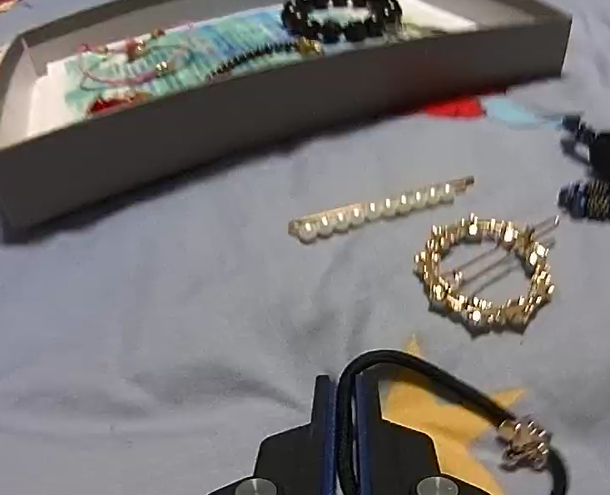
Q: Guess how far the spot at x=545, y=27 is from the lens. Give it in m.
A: It's about 0.229 m away.
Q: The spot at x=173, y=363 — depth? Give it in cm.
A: Somewhere near 12.9 cm.
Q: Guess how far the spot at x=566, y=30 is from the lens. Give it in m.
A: Close to 0.236 m.
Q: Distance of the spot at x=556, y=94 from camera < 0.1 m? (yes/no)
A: no
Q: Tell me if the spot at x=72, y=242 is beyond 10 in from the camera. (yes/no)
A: no
